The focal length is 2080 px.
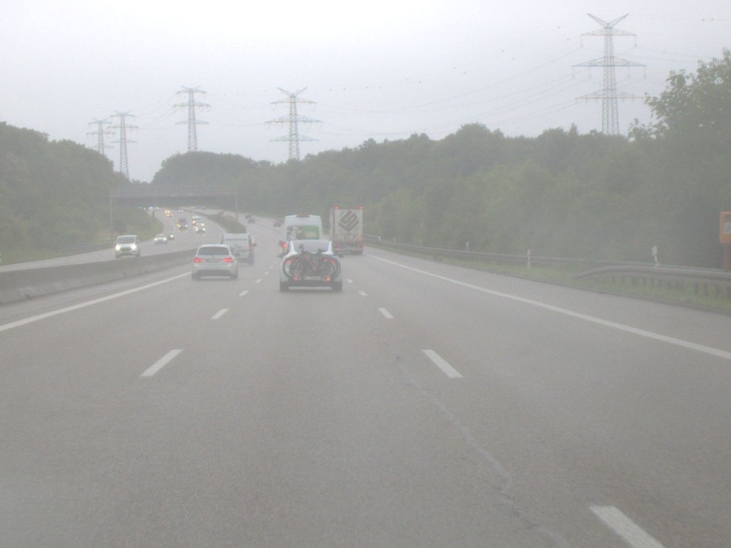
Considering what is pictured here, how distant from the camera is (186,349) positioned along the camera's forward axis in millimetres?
29552

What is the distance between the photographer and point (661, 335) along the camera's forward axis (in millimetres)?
34422

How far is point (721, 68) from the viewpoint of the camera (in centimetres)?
6773

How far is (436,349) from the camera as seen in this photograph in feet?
97.9

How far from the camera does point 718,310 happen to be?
46.2 meters

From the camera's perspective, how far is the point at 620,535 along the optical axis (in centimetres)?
1101

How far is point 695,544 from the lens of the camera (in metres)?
10.7

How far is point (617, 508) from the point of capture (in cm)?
1213

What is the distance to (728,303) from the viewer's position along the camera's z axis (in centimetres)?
4634
